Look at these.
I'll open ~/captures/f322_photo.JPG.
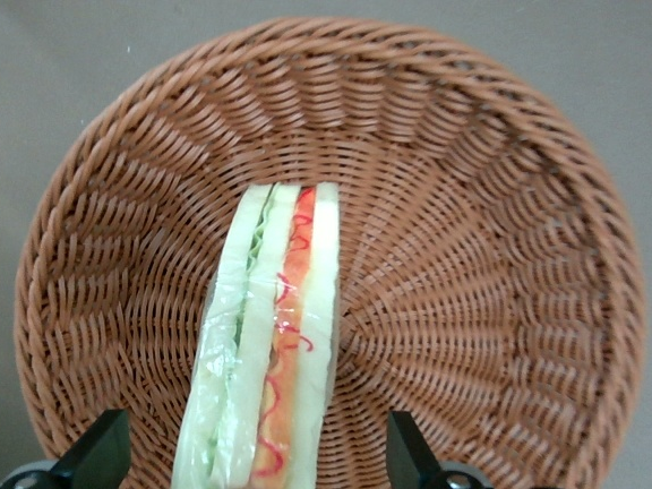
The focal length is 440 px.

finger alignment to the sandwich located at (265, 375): right by 0.1 inches, up by 0.7 inches
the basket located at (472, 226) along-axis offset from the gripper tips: 3.3 inches
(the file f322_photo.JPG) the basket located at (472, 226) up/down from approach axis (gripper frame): up by 2.6 inches
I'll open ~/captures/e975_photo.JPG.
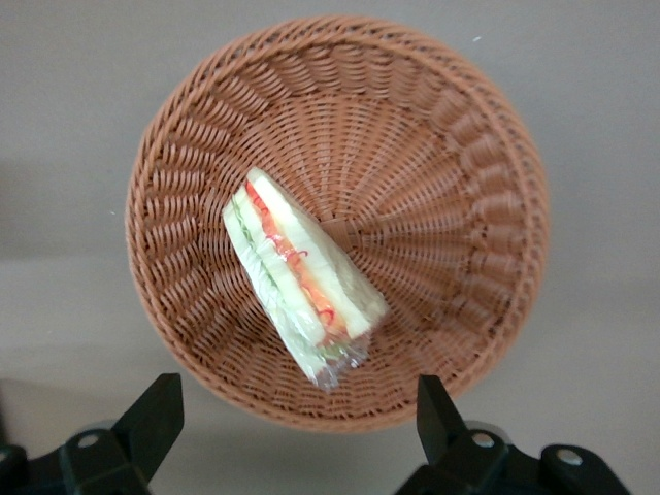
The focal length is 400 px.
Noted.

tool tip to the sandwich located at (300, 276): 3.2 inches
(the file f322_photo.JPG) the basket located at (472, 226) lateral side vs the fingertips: right
